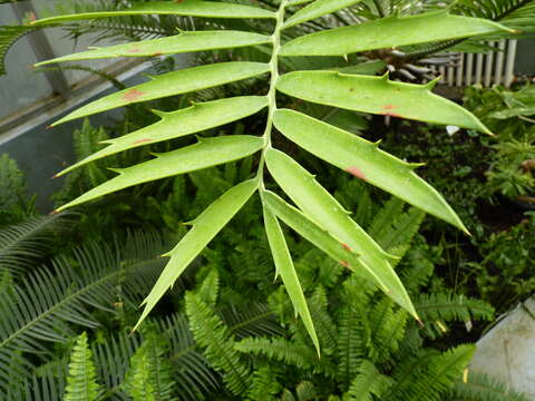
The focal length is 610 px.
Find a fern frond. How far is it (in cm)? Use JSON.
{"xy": [217, 344], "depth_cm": 106.7}
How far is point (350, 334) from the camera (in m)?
1.10
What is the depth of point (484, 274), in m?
1.37
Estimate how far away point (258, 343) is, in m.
1.06
